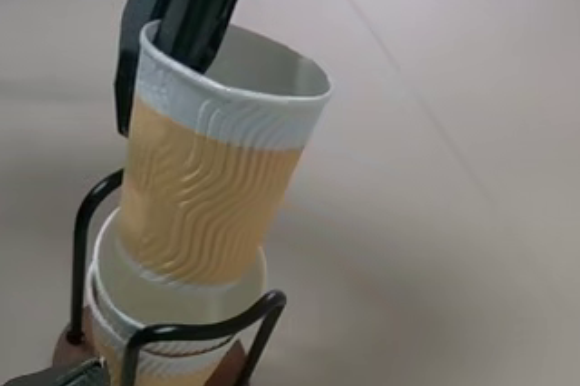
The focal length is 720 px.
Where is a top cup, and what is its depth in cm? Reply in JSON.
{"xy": [218, 138], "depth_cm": 22.5}
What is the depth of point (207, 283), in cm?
27.1
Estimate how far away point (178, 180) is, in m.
0.239
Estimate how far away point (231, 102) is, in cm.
21.6
